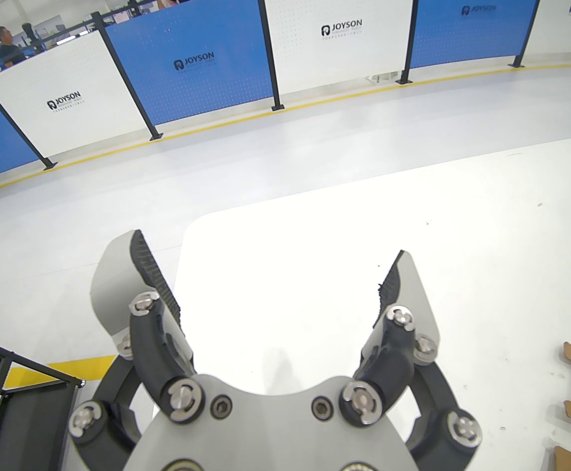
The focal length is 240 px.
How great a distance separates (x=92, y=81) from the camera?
2047 mm

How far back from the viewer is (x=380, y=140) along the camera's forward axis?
1.853 metres

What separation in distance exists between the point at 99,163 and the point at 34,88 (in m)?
0.846

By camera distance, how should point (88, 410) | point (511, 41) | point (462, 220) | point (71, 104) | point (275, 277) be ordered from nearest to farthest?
point (88, 410) → point (275, 277) → point (462, 220) → point (71, 104) → point (511, 41)

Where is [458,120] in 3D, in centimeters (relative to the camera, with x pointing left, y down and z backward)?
(-137.4, -91.6, -192.6)

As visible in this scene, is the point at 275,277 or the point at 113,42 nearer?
the point at 275,277

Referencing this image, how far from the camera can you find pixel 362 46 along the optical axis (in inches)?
92.39

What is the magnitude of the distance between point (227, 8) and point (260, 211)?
245.9 cm

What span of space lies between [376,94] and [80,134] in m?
3.114

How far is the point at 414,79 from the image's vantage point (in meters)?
2.639

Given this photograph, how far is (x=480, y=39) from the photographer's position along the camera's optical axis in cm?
240.7

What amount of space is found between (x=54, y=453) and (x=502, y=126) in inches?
124.68

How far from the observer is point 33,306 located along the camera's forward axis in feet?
3.917

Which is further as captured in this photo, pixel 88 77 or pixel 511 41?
pixel 511 41

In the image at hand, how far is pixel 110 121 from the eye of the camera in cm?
231.0

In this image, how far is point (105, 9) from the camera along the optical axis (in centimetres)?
301.5

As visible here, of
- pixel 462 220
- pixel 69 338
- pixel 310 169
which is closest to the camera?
pixel 462 220

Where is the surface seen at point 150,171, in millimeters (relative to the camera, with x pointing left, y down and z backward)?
(1186, -562, -2015)

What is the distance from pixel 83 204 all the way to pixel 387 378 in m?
2.447

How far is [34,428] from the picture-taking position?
2.530 feet

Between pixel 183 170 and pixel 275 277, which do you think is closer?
pixel 275 277

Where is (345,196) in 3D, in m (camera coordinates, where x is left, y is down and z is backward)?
(-0.104, -0.067, -0.422)

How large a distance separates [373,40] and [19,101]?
11.337 feet
